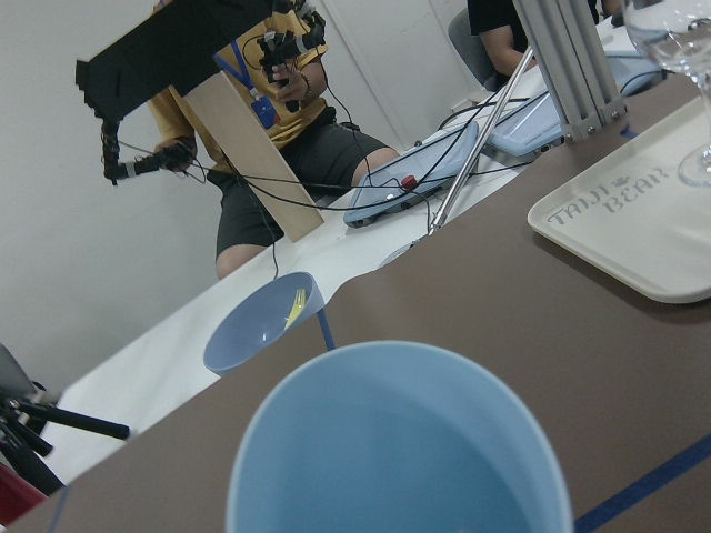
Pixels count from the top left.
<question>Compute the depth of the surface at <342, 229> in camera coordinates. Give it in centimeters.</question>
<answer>The distance from the camera to the surface at <342, 229> is 110.8cm.</answer>
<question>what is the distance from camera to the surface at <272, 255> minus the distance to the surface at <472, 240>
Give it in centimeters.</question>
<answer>The depth of the surface at <272, 255> minus the depth of the surface at <472, 240> comes out to 66.5cm.</answer>
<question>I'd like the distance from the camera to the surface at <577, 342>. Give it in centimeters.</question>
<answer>In this image, the depth of the surface at <577, 342> is roughly 37.2cm.</answer>
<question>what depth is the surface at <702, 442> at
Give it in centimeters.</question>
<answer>The z-distance from the camera to the surface at <702, 442> is 27.1cm.</answer>
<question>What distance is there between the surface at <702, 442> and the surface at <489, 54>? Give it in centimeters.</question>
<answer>A string stretched from the surface at <702, 442> to the surface at <489, 54> would measure 165.3cm.</answer>
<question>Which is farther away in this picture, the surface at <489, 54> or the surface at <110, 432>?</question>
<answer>In this photo, of the surface at <489, 54> and the surface at <110, 432>, the more distant one is the surface at <489, 54>.</answer>
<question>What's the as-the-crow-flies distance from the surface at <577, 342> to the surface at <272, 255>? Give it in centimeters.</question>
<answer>In the real scene, the surface at <577, 342> and the surface at <272, 255> are separated by 93.2cm, point to point.</answer>
